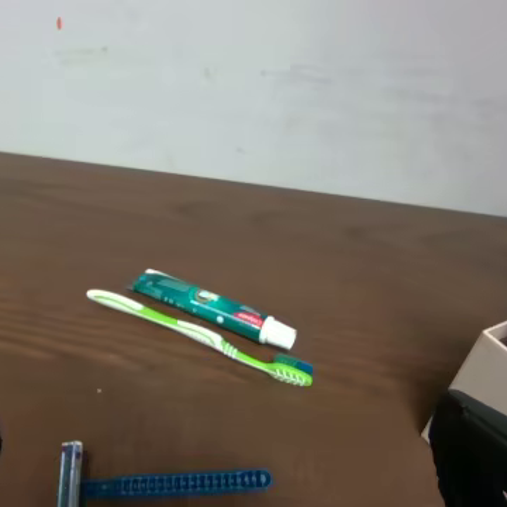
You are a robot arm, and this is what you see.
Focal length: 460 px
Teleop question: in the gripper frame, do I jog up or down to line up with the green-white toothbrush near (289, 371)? It's down.
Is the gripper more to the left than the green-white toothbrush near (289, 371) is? Yep.
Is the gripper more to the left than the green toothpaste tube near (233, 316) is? Yep.
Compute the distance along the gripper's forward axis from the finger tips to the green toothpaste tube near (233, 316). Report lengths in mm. Still 225 mm.
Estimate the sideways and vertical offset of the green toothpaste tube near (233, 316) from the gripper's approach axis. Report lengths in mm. You'd move 23 mm right and 125 mm down.
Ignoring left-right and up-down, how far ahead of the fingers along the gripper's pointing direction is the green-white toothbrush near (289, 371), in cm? Close to 18.4 cm.
